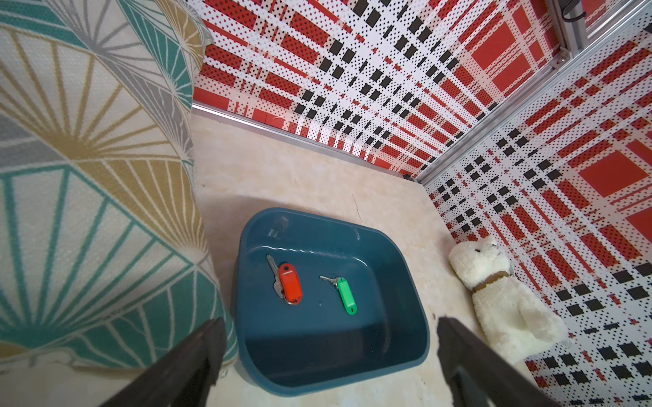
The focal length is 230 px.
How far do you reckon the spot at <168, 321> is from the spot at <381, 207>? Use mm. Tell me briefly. Roughly 463 millimetres in a straight line.
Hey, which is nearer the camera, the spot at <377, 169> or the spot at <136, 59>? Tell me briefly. That's the spot at <136, 59>.
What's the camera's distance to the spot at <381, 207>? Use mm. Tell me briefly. 536 millimetres from the camera.
